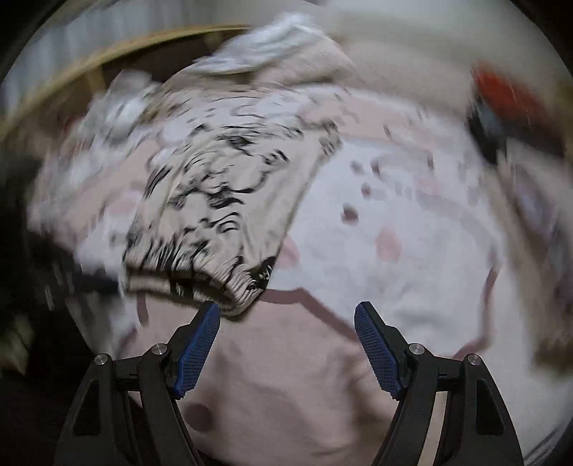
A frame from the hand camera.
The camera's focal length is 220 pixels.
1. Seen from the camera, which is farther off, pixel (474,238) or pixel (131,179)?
Pixel (131,179), it's more distant.
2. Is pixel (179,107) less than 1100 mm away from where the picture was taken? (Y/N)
Y
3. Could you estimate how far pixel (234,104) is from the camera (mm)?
Its depth is about 494 mm.
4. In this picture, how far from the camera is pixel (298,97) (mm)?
About 517 mm from the camera.
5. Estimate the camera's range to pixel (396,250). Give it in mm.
Looks like 189 mm.
